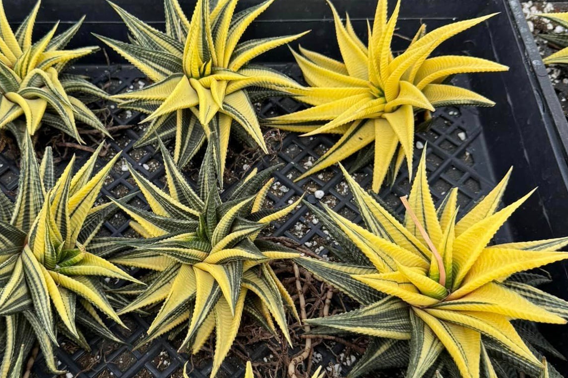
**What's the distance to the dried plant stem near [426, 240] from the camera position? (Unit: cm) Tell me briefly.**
From the viewpoint of this photo, the dried plant stem near [426, 240] is 44 cm away.

